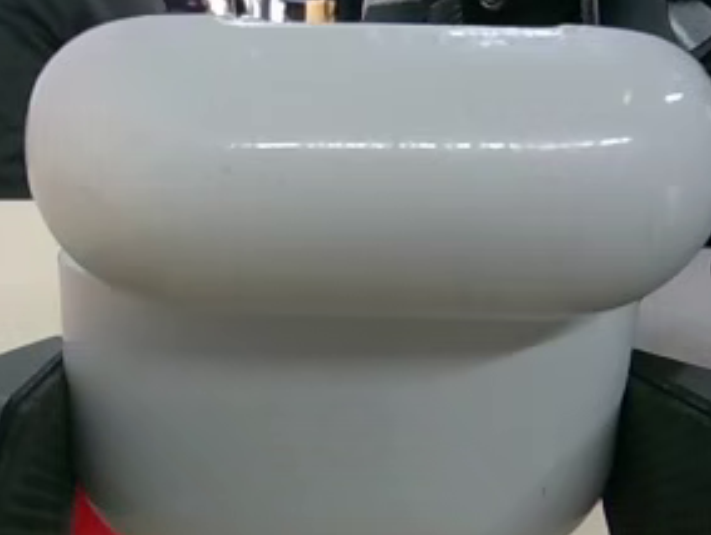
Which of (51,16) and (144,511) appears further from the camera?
(51,16)

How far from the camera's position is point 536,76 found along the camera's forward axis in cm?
7.8

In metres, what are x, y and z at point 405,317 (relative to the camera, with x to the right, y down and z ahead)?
(0.004, 0.004, 0.078)

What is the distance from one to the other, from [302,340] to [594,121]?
0.093 feet

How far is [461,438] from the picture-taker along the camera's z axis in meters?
0.085

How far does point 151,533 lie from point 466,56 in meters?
0.051

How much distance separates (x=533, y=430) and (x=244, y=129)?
0.118 feet

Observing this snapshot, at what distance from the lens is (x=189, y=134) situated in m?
0.072

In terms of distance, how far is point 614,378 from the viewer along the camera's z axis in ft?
0.291

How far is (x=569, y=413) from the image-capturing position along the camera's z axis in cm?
8.7

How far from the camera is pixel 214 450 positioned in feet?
0.278

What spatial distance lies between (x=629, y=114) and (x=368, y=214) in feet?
0.070

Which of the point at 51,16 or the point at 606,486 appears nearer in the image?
the point at 606,486

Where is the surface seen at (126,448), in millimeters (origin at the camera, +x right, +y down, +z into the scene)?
(-21, 16, 87)

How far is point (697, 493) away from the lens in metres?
0.078

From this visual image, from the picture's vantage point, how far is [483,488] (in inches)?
3.41

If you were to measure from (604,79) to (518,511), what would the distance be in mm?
38

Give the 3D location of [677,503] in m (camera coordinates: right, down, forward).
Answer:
(0.026, 0.019, 0.082)

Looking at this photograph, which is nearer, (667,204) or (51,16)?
(667,204)

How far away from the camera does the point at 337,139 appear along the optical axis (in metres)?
0.073
